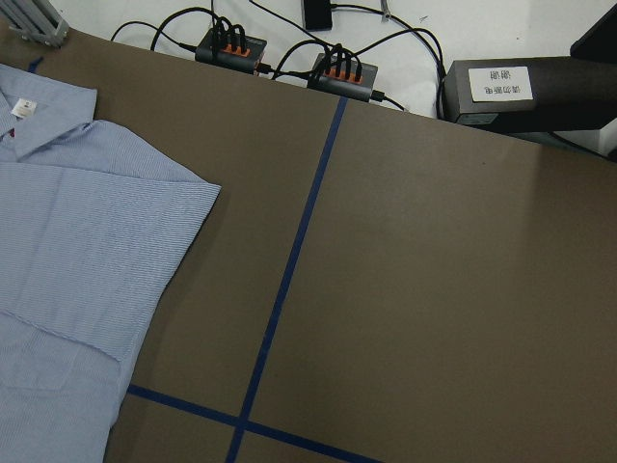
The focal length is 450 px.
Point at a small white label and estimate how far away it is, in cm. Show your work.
Pixel: (494, 84)
Edge pixels: (471, 85), (530, 83)
Size in the image = sqrt((530 - 471)^2 + (85 - 83)^2) = 59 px
Real size ≈ 7.9 cm
Distance from the camera = focal length * real size / size in the image = 450 * 7.9 / 59 = 60.3 cm
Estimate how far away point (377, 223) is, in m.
0.522
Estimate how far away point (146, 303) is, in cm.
49.7
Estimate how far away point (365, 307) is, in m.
0.499
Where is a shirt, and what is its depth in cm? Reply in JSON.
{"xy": [101, 214], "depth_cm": 53.0}
